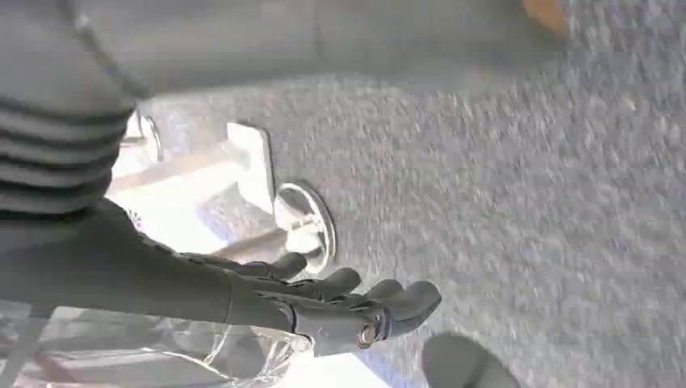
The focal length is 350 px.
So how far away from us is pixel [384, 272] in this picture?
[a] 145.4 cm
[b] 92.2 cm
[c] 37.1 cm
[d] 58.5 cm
[b] 92.2 cm

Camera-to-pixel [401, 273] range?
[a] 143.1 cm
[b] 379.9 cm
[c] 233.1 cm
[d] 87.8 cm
[d] 87.8 cm

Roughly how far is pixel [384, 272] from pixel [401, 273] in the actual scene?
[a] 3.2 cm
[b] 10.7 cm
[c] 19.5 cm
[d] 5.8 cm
[d] 5.8 cm

